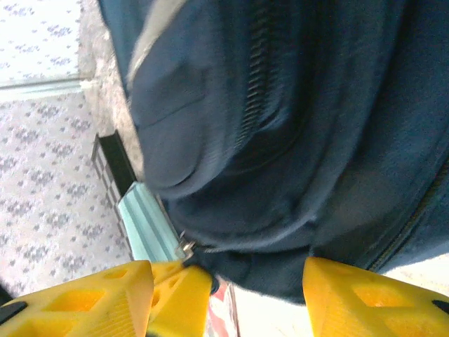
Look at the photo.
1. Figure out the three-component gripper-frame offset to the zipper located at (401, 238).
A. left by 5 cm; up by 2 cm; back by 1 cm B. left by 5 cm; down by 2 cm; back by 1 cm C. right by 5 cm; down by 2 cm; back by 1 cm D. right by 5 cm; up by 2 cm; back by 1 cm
D. right by 5 cm; up by 2 cm; back by 1 cm
